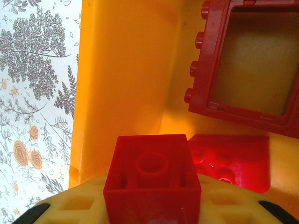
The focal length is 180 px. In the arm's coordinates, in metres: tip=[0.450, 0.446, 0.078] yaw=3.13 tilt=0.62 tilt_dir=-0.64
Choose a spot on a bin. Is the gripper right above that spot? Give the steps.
Bin: at (121, 70)
Going straight down, the gripper lands at: (187, 152)
Error right in the picture ≈ -0.012 m
Error up in the picture ≈ 0.056 m
Picture right, in the arm's axes = (cos(yaw), sin(yaw)) = (cos(3.13), sin(3.13)) = (-1.000, 0.012)
Picture up, in the arm's axes = (-sin(yaw), cos(yaw)) = (-0.012, -1.000)
Move = error right × picture right + error up × picture up = -0.012 × (-1.000, 0.012) + 0.056 × (-0.012, -1.000) = (0.011, -0.056) m
Target = tip + move = (0.450, 0.446) + (0.011, -0.056) = (0.461, 0.390) m
Length of the move = √(0.011² + (-0.056)²) = 0.057 m
Lined up (within 0.02 m)? 0.057 ≥ 0.02, so no
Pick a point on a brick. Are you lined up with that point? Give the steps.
Brick: at (151, 179)
Going straight down, the gripper lands at: (187, 152)
Error right in the picture ≈ 0.014 m, ignoring height (the point only appears left of the landing spot because of the viewpoint)
Error up in the picture ≈ 0.014 m, ignoring height (the point only appears below the landing spot because of the viewpoint)
Picture right, in the arm's axes = (cos(yaw), sin(yaw)) = (cos(3.13), sin(3.13)) = (-1.000, 0.012)
Picture up, in the arm's axes = (-sin(yaw), cos(yaw)) = (-0.012, -1.000)
Move = error right × picture right + error up × picture up = 0.014 × (-1.000, 0.012) + 0.014 × (-0.012, -1.000) = (-0.014, -0.014) m
Target = tip + move = (0.450, 0.446) + (-0.014, -0.014) = (0.436, 0.432) m
Length of the move = √((-0.014)² + (-0.014)²) = 0.01980 m
Lined up (within 0.02 m)? 0.01980 < 0.02, so yes
